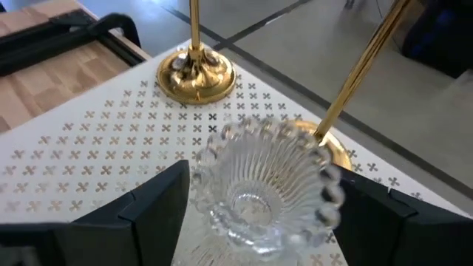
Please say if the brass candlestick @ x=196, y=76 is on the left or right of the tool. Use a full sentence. The side of the gripper that the brass candlestick @ x=196, y=76 is on is the left.
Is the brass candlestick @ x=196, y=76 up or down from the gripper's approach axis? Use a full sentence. To aim directly at the brass candlestick @ x=196, y=76, the end effector must shift, in its own frame, up.
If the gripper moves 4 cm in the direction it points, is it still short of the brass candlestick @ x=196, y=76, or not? yes
